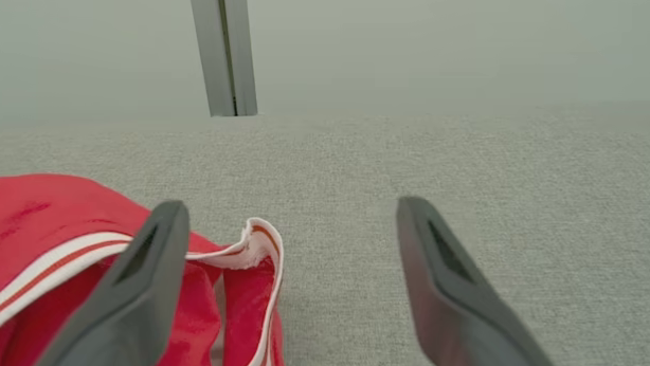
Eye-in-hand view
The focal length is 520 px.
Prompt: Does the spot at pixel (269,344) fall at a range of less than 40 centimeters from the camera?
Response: Yes

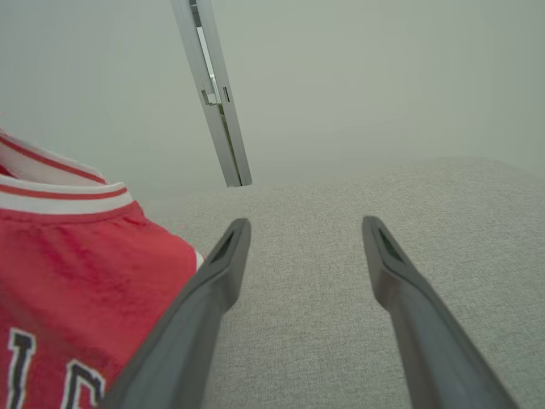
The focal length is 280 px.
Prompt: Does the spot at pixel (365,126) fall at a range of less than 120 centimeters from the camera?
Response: Yes

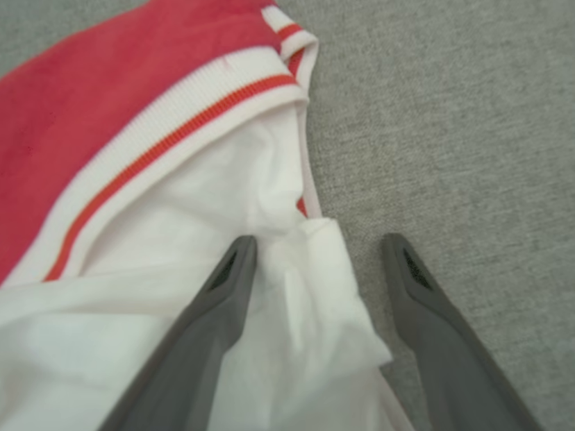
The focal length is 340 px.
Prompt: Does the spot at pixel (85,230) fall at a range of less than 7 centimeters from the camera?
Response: No

